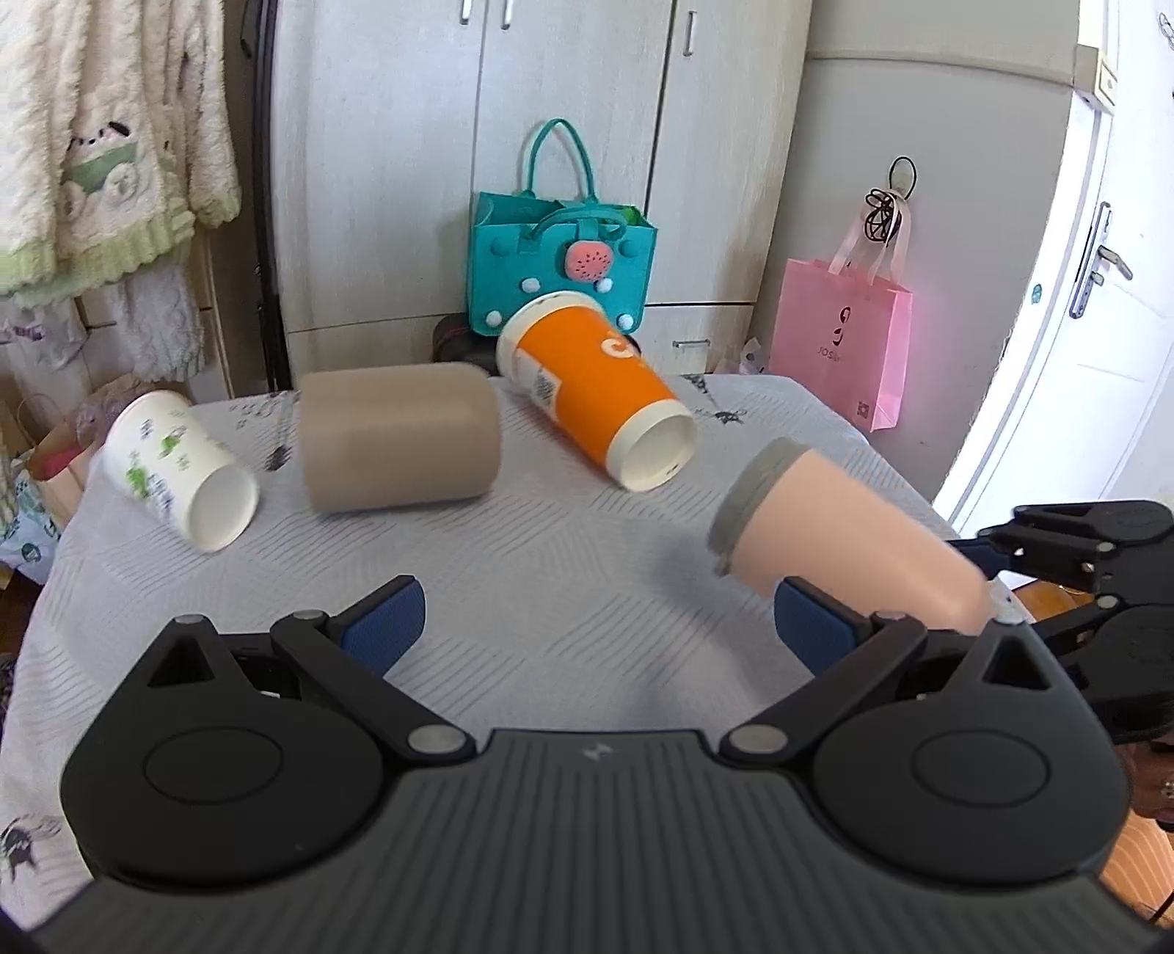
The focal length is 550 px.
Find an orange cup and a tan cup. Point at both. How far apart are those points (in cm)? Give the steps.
Orange cup: at (560, 349), depth ≈ 34.3 cm
Tan cup: at (417, 432), depth ≈ 26.1 cm
Difference in the image plane ≈ 8.6 cm
Depth difference = 34.3 − 26.1 = 8.2 cm
Total distance = √(difference in the image plane² + depth difference²) = √(8.6² + 8.2²) = 11.9 cm
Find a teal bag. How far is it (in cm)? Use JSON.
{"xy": [532, 246], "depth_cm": 77.0}
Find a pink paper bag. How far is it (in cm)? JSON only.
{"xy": [841, 326], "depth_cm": 91.8}
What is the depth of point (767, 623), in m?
0.259
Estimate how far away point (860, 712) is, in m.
0.067
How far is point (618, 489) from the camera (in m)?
0.333
